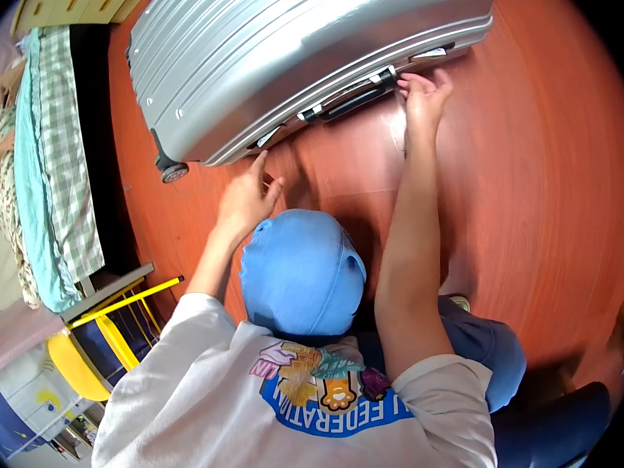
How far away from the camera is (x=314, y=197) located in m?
0.58

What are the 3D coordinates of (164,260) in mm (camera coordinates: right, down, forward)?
(-688, 122, 965)

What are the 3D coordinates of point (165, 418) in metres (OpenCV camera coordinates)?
(-0.101, 0.131, 0.108)

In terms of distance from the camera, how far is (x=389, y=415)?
169 millimetres

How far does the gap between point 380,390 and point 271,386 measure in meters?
0.11

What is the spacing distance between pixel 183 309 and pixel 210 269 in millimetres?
75

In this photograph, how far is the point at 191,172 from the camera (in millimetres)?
710

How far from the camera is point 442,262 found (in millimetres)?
499

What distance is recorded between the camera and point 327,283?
9.16 inches

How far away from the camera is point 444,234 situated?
0.48 meters

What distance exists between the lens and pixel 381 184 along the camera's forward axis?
0.50 meters

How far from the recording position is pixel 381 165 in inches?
19.16

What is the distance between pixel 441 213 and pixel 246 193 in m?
0.40

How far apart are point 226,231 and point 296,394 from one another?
215mm

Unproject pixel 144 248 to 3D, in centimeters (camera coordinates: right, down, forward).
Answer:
(-85.9, 7.1, 102.2)

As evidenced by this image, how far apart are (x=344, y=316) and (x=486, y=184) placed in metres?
0.42

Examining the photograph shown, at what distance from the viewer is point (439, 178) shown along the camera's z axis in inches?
17.63

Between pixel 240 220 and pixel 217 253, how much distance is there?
0.05 meters
